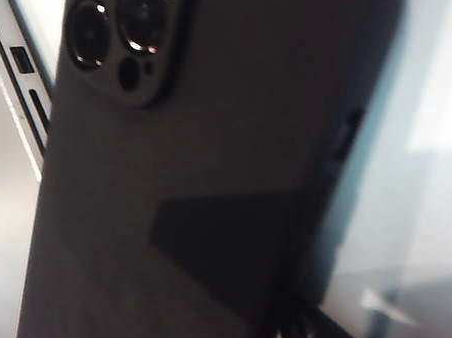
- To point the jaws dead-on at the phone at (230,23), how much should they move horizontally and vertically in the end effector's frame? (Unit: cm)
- right by 2.1cm; up by 5.3cm
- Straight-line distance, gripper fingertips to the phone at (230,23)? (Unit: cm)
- 6.1cm
